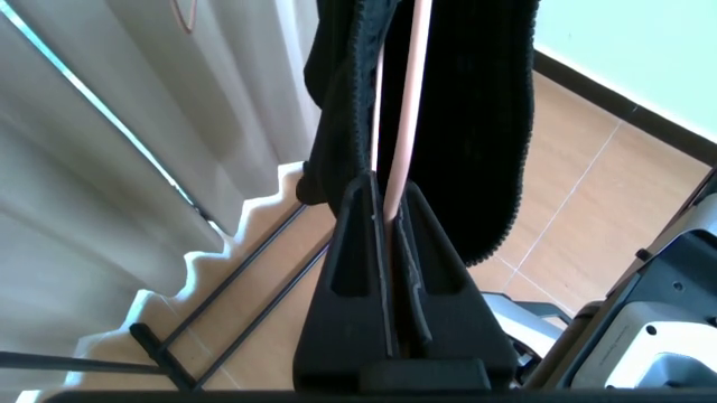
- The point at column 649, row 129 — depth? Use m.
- 1.33 metres.
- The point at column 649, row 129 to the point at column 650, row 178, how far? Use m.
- 0.20 metres.
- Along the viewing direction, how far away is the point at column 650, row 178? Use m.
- 1.26 metres.
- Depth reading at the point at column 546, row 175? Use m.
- 1.29 metres.
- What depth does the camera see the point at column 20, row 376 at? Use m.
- 0.91 metres.
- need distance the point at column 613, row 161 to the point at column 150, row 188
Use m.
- 1.49 metres.
